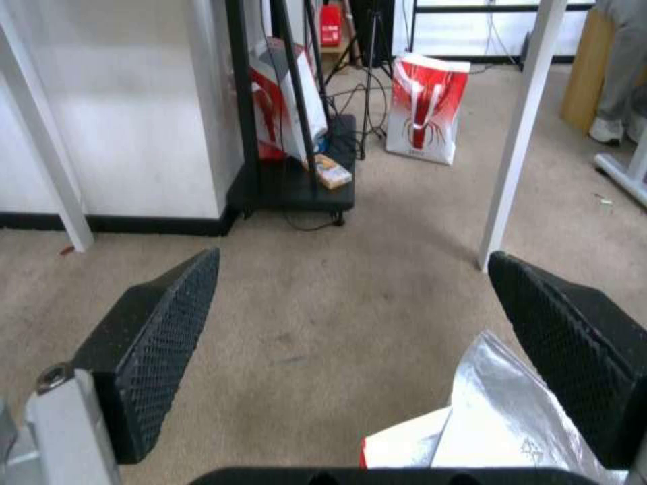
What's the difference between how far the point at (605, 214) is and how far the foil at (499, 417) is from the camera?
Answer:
That's about 767 millimeters.
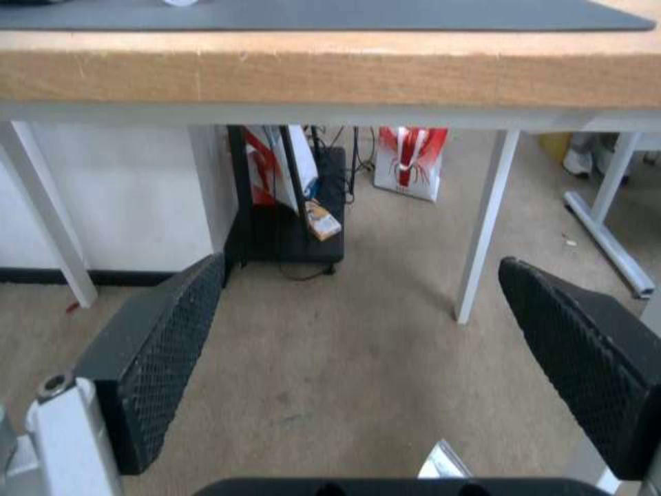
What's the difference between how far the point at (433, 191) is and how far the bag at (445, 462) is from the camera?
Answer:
That's about 1004 millimeters.
